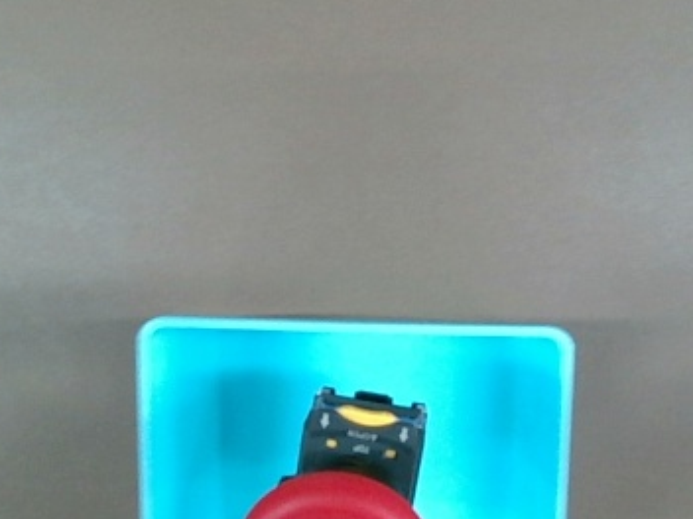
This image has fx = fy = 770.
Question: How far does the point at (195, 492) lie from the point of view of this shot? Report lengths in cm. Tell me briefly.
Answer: Estimated at 29.8 centimetres.

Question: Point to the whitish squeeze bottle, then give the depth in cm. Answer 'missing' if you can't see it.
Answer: missing

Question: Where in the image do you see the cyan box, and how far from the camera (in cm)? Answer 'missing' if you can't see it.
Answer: (186, 478), 28.8 centimetres

